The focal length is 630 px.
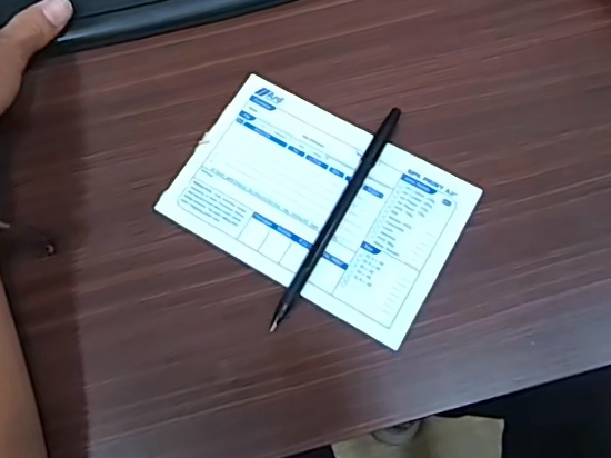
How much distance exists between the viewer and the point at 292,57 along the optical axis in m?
0.404

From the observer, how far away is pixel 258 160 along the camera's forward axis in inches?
15.15

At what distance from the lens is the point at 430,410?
1.125 feet

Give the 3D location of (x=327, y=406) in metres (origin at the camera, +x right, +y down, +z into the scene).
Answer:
(0.012, 0.094, 0.345)

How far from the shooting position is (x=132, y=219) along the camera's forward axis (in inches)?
14.91

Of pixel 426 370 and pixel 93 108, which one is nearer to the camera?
pixel 426 370

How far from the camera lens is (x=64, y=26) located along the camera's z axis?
40.1 cm

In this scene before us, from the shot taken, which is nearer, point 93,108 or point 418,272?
point 418,272

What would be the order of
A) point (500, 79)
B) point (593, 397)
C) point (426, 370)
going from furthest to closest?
point (593, 397)
point (500, 79)
point (426, 370)

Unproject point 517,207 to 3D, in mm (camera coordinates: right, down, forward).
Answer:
(123, -13, 365)

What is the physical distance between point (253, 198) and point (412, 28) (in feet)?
0.509

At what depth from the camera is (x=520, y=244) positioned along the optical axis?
14.20 inches

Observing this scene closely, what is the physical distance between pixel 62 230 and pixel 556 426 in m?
0.477

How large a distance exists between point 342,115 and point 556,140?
0.429 feet

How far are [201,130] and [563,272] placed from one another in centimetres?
23.1

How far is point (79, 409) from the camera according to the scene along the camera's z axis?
347 mm

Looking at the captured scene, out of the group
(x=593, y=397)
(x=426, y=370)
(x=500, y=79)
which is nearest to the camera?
(x=426, y=370)

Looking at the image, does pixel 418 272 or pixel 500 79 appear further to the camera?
pixel 500 79

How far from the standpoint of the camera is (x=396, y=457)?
1037 millimetres

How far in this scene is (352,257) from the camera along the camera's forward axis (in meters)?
0.363

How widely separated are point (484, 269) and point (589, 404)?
12.04 inches

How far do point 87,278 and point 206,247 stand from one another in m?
0.070

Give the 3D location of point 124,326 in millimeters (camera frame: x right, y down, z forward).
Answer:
(-101, 54, 361)
